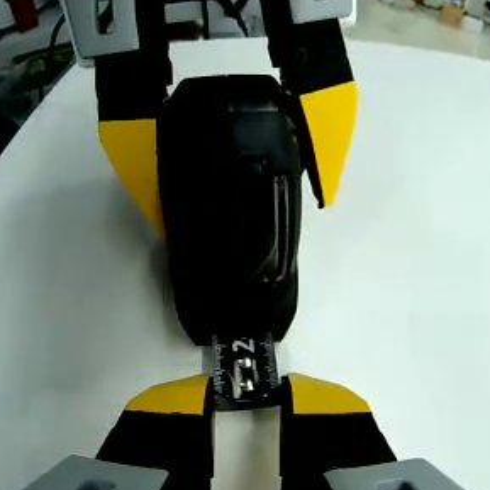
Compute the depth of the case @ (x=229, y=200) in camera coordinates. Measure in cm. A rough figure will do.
10cm
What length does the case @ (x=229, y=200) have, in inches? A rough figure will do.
4in
